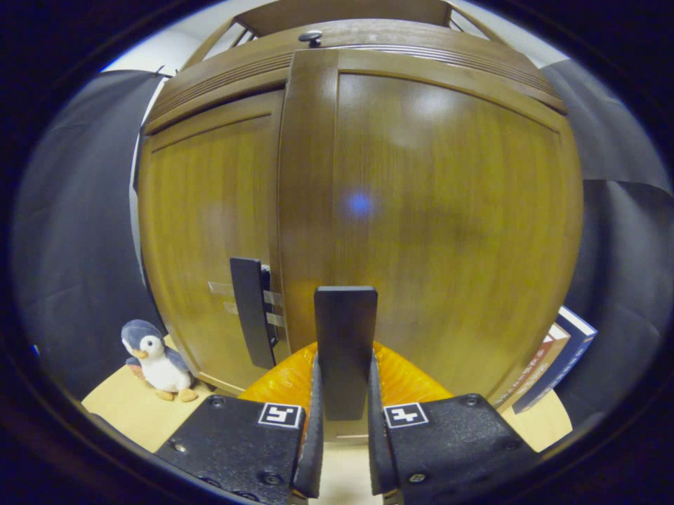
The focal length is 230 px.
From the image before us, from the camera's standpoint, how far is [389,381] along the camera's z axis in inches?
3.51

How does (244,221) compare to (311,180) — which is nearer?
(311,180)

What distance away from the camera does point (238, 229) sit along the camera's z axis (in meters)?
0.209

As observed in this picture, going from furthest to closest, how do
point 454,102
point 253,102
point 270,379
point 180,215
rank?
point 180,215 > point 253,102 > point 454,102 > point 270,379

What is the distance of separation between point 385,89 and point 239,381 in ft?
1.565

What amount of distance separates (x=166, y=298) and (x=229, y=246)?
0.653 feet

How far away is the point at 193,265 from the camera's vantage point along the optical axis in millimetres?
239

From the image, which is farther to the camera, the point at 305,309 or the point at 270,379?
the point at 305,309

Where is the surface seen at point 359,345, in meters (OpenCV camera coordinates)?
(0.012, 0.060, 0.118)

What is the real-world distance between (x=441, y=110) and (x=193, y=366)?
22.41 inches

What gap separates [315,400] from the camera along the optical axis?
7.7cm

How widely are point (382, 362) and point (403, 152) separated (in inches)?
6.38

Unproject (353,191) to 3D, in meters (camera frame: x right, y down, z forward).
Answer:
(0.012, -0.051, 0.157)

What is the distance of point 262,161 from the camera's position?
7.31 inches

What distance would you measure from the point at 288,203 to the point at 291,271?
0.185 feet

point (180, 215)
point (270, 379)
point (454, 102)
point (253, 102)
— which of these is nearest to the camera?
point (270, 379)

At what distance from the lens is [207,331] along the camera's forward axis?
0.882ft

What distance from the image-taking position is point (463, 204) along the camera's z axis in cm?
14.8

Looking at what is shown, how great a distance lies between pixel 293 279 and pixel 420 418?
0.440 ft

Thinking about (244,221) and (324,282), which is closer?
(324,282)

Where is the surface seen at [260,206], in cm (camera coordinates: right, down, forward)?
(-7.1, -4.9, 19.7)

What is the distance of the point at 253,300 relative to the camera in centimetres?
18.3

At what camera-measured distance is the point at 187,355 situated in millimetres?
316
